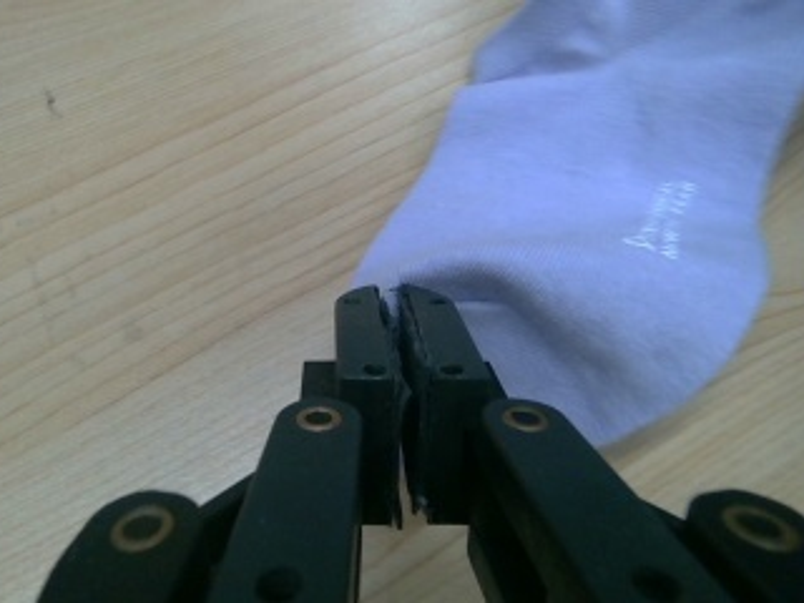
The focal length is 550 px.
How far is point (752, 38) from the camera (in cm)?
16.7
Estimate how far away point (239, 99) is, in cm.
18.8
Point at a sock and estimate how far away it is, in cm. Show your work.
Position in the image: (576, 219)
Endpoints: (472, 82), (763, 242)
Span in the image = √((763 - 472)² + (242 - 82)²) = 332 px
Real span ≈ 9.4 cm
Distance = focal length · real span / span in the image = 550 · 9.4 / 332 = 15.6 cm
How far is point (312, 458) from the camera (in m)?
0.065
